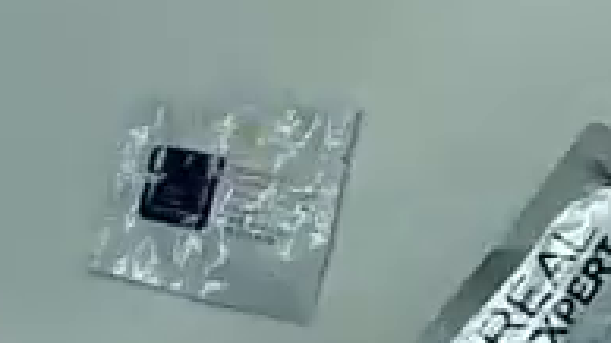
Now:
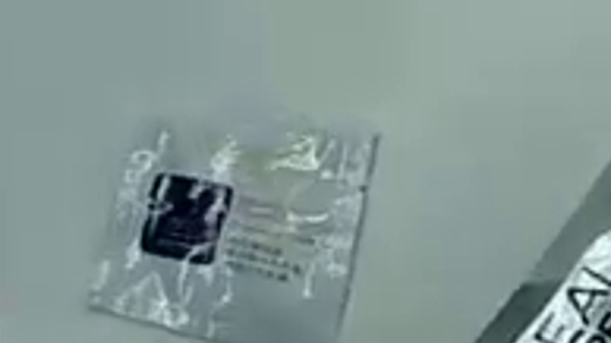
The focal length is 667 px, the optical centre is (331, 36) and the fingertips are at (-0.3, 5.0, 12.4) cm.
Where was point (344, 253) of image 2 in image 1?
[326, 218]
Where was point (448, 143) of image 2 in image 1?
[426, 117]
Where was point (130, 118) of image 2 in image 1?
[130, 96]
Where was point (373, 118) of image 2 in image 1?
[355, 94]
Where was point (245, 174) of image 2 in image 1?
[237, 146]
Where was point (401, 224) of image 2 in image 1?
[379, 192]
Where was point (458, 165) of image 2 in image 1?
[434, 137]
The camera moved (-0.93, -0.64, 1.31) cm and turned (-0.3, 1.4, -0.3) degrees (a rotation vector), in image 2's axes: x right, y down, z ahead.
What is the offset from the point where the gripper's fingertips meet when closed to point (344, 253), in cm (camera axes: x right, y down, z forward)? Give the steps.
In image 1: (326, 218)
Lens distortion: small
Without the rotation = (326, 218) rotated by (0.3, -1.4, 0.3) degrees = (309, 214)
Parallax in y = 214 - 253 = -39 px
Pixels from centre = 214 - 36 = 178 px
Depth = (focal length · move down - pixels from centre · move ahead) / parallax = (667 · (-0.64) - 178 · 1.31) / (-39) = (-426.88 - 233.18) / (-39) = -660.06 / (-39) = 16.9 cm
Right of the camera ≈ 0.3 cm
Down from the camera ≈ 5.7 cm
From the fingertips = (right, down, depth) - fingertips = (0.3, 5.7, 16.9) - (-0.3, 5.0, 12.4) = (0.6, 0.7, 4.5) cm
If I closed now, would that point be between the fingertips? no
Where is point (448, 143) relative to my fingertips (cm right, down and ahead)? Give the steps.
In image 1: (426, 117)
Lens distortion: small
Without the rotation = (426, 117) rotated by (0.3, -1.4, 0.3) degrees = (409, 114)
Parallax in x = 409 - 448 = -39 px
Pixels from centre = 409 - 331 = 78 px
Depth = (focal length · move right - pixels from centre · move ahead) / parallax = (667 · (-0.93) - 78 · 1.31) / (-39) = (-620.31 - 102.18) / (-39) = -722.49 / (-39) = 18.5 cm
Right of the camera = (x - centre x) · depth / focal length = (448 - 331) · 18.5 / 667 = 3.2 cm
Down from the camera = (y - centre y) · depth / focal length = (143 - 36) · 18.5 / 667 = 3.0 cm
From the fingertips = (right, down, depth) - fingertips = (3.2, 3.0, 18.5) - (-0.3, 5.0, 12.4) = (3.5, -2.0, 6.1) cm
If I closed now, would that point be between the fingertips? no
